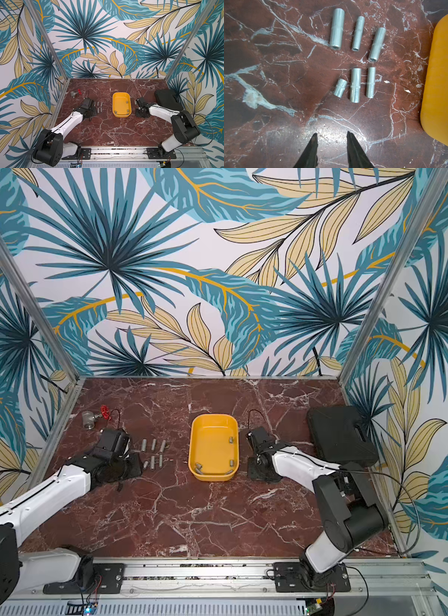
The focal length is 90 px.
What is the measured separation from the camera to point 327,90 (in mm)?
141

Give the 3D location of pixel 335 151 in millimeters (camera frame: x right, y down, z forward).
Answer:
(-1, 99, 148)

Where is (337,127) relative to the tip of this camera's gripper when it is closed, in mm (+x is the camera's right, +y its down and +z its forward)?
(6, 14, 52)

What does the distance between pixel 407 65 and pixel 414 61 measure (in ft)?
0.064

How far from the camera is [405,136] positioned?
7.22 inches

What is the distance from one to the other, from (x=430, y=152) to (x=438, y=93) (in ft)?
0.422

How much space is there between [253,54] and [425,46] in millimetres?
291

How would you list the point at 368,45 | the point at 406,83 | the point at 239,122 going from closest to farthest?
the point at 239,122, the point at 368,45, the point at 406,83

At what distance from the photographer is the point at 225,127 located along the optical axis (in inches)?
4.33

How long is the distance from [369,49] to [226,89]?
8.01 inches

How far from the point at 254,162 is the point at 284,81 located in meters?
0.105

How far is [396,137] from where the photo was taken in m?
0.178

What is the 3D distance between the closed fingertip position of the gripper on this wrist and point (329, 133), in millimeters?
53

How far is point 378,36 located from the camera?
0.482ft

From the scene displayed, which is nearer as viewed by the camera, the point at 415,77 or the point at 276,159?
the point at 276,159

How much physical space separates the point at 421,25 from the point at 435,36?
0.033m

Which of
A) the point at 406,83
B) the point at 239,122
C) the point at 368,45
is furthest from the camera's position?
the point at 406,83

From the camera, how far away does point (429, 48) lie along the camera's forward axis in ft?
0.628

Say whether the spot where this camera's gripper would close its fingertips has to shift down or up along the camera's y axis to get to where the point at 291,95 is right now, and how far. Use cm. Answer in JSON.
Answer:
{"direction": "up", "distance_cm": 3.5}

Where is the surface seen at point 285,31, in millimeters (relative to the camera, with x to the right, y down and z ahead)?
(-69, -65, 124)

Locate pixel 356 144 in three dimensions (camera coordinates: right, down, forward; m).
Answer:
(0.016, 0.046, 0.078)

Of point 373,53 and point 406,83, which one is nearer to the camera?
point 373,53

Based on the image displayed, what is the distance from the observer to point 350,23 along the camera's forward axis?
0.147 metres

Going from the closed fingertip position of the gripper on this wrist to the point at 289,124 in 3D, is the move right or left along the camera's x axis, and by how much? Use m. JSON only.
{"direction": "left", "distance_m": 0.062}

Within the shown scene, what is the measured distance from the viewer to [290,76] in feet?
0.418

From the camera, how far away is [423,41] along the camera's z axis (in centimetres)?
18.7
